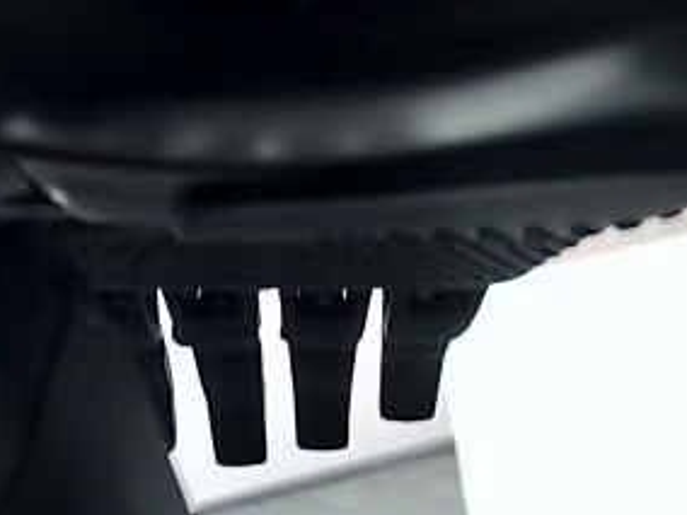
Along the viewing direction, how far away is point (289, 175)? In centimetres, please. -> I'd say 5.6 centimetres.
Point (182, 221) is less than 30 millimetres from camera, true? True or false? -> False
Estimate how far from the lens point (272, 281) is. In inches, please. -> That's 3.3 inches.
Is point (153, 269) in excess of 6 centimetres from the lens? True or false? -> True
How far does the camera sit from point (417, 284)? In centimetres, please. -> Roughly 9.2 centimetres from the viewpoint.
